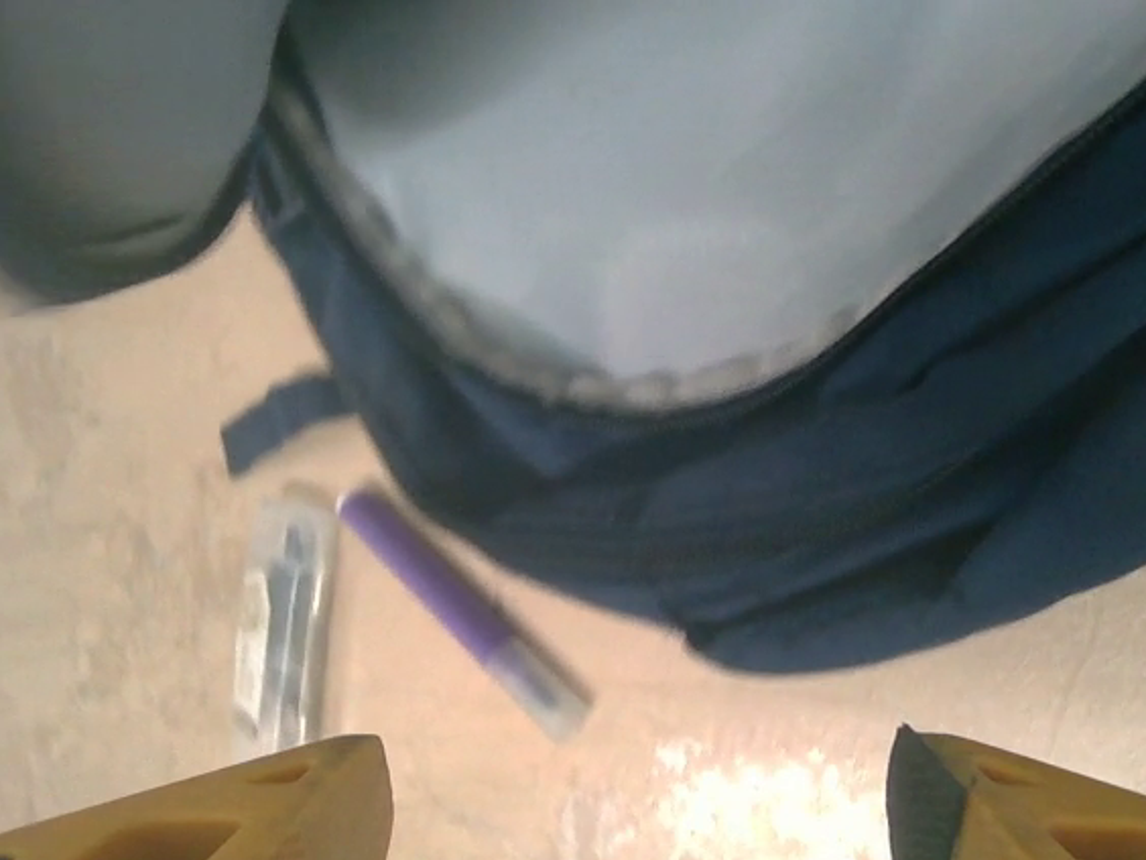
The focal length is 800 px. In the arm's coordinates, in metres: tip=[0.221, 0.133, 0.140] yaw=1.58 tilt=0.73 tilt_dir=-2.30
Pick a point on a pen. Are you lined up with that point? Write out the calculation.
Pen: at (450, 610)
Spot straight below the gripper: (930, 618)
Error right in the picture ~ -0.162 m
Error up in the picture ~ -0.012 m
Picture right, in the arm's axes = (cos(yaw), sin(yaw)) = (cos(1.58), sin(1.58)) = (-0.009, 1.000)
Picture up, in the arm's axes = (-sin(yaw), cos(yaw)) = (-1.000, -0.009)
Move = error right * picture right + error up * picture up = -0.162 * (-0.009, 1.000) + (-0.012) * (-1.000, -0.009) = (0.013, -0.162) m
New position = tip + move = (0.221, 0.133) + (0.013, -0.162) = (0.234, -0.029) m
Distance to move = sqrt(0.013**2 + (-0.162)**2) = 0.163 m
Lined up (within 0.02 m)? 0.163 >= 0.02, so no
